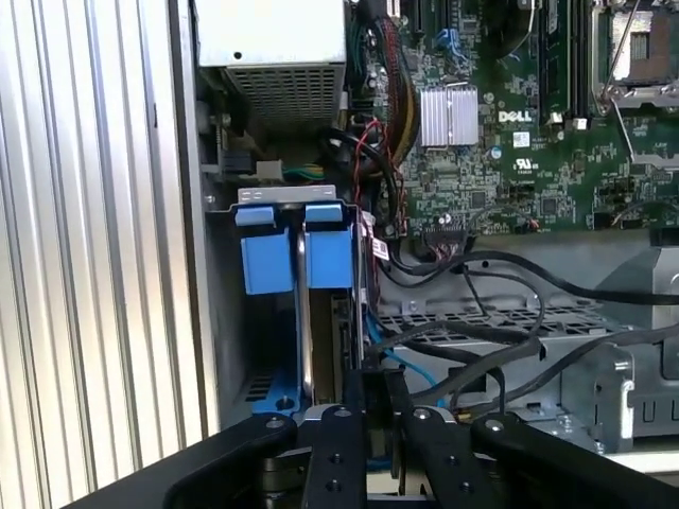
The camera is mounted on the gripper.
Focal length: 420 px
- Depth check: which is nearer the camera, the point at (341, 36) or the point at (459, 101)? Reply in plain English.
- It looks like the point at (341, 36) is nearer.
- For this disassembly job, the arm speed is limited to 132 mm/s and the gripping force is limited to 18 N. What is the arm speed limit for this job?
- 132 mm/s
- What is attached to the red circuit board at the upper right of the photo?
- The circuit board is green, not red.
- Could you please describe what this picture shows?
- The picture shows the inside of an opened computer chassis with electronic components and cabling, viewed from above a black gripper, beside a ridged metallic surface on the left.
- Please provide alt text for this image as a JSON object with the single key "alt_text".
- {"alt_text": "A black gripper positioned over an open computer case containing a green circuit board, blue plastic parts and black cables."}
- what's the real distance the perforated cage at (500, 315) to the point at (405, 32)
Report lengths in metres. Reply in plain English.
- Best guess: 0.228 m.
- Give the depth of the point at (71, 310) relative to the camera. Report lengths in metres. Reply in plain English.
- It's 0.340 m away.
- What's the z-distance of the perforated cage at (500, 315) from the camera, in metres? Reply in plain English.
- I'd say 0.324 m.
